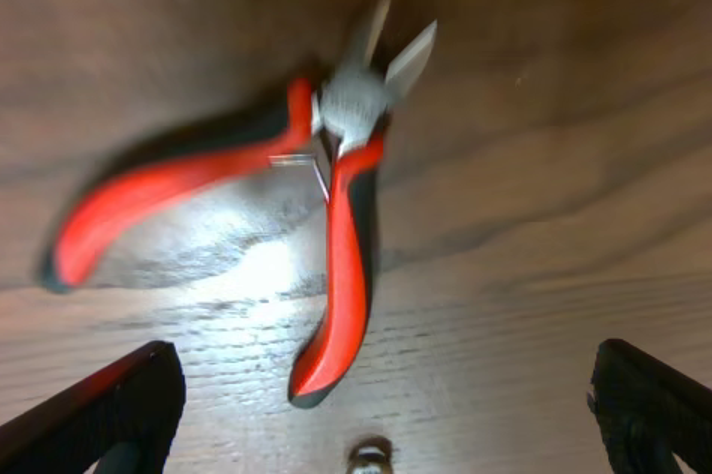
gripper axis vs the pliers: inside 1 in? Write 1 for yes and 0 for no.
0

